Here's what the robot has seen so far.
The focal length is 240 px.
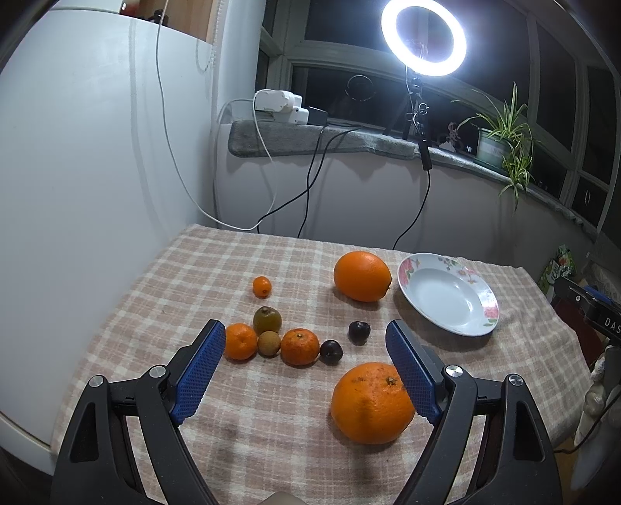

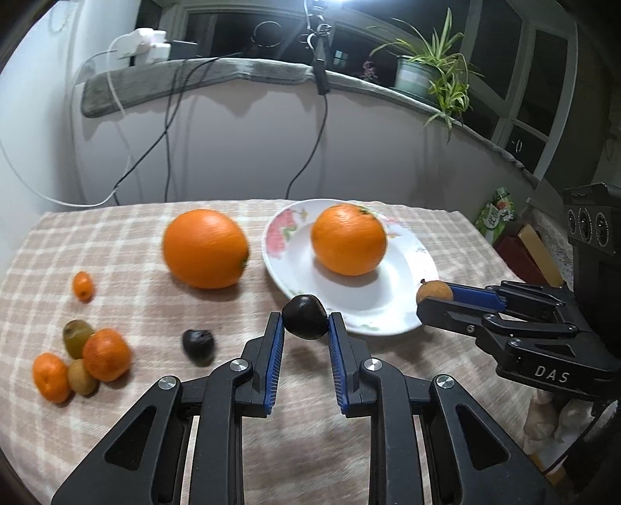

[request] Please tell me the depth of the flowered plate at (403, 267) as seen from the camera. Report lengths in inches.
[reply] Maybe 9.6 inches.
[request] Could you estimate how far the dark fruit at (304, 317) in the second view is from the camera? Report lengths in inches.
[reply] 4.4 inches.
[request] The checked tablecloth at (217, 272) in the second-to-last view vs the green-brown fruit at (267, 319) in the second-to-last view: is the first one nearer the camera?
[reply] No
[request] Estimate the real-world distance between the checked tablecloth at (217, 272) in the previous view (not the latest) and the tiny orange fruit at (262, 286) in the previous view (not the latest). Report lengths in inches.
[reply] Close to 3.3 inches.
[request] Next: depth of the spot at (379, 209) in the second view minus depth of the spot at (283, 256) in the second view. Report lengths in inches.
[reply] The gap is 5.8 inches.
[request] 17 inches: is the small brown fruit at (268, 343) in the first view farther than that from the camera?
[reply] No
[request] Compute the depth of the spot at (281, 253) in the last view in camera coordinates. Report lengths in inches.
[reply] About 8.4 inches.
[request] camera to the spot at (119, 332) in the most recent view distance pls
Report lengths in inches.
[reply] The spot at (119, 332) in the most recent view sits about 5.6 inches away.
